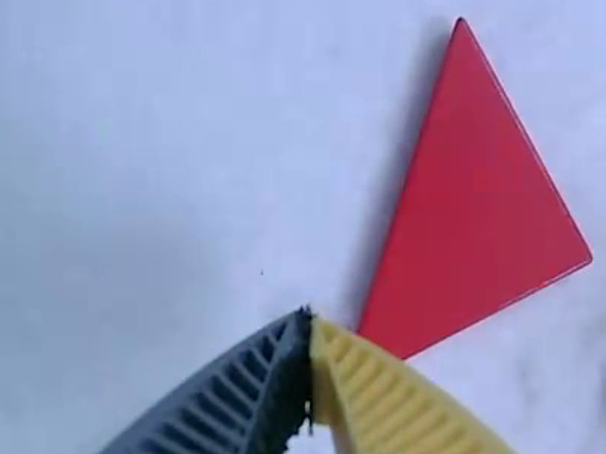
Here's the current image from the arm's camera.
**Question:** For this image, determine the depth of the red triangle at (474, 206). (Unit: inches) Number only.
**Answer:** 6.1

**Question:** What's the depth to the surface at (496, 50) in inches? Number only.
**Answer:** 6.5

**Question:** How much distance separates the camera from the surface at (453, 33) in inches? Number only.
**Answer:** 6.2

**Question:** Distance, the red triangle at (474, 206) to the surface at (512, 260) in inches? Number only.
**Answer:** 0.6

**Question:** Measure the surface at (496, 50) to the surface at (44, 62), straight line. (Unit: inches) Number only.
**Answer:** 4.4

**Question:** How far away from the viewer does the surface at (24, 208) sit in inches? Number only.
**Answer:** 6.7

